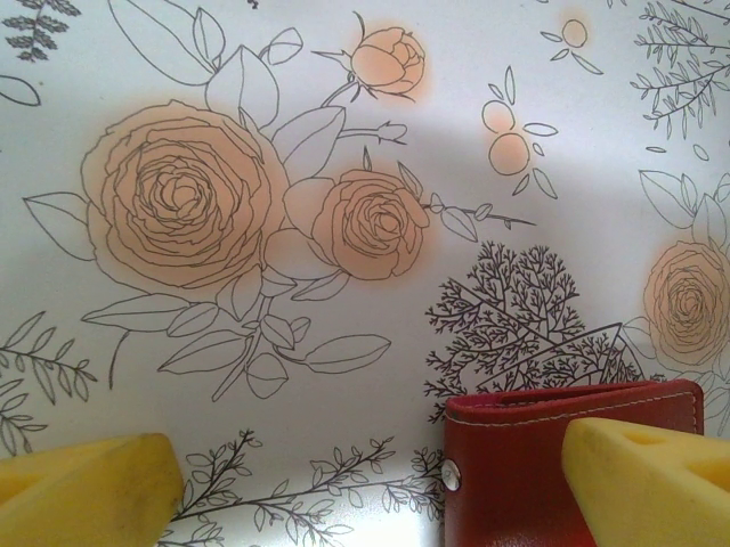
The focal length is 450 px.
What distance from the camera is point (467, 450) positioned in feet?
0.326

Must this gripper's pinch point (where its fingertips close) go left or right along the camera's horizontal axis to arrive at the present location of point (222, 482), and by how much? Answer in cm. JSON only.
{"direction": "left", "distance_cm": 3.3}

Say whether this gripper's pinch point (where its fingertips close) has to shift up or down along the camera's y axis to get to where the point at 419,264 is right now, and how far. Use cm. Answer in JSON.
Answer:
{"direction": "up", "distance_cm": 3.7}

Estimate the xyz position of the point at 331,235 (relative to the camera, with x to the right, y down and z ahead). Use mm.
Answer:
(-9, -9, 102)

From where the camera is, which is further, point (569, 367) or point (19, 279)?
point (569, 367)

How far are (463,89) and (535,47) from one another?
0.088ft

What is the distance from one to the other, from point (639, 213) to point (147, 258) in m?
0.133

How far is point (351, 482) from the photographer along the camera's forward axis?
10.3 cm

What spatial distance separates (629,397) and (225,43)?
0.127 metres

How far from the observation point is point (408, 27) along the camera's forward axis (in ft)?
0.357

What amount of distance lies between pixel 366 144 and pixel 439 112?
0.022m

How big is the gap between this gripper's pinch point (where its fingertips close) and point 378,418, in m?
0.012

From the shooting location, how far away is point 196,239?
93 mm

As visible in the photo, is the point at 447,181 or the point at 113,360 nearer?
the point at 113,360

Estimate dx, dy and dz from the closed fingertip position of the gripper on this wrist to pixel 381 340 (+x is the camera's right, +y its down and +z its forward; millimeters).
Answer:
(1, -19, 12)

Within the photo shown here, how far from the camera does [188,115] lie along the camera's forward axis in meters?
0.093

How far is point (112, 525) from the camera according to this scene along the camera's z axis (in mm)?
76

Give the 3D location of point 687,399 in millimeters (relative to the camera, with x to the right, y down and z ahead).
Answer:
(86, 34, 118)

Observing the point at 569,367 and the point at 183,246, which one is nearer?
the point at 183,246

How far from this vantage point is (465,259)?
0.113 metres

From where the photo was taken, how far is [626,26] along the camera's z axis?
0.428ft

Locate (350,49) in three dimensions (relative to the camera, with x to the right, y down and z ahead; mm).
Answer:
(-4, -53, 104)

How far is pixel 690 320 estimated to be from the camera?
13.7 cm

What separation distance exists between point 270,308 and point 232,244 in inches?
0.64

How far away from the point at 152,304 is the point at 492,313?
80 millimetres
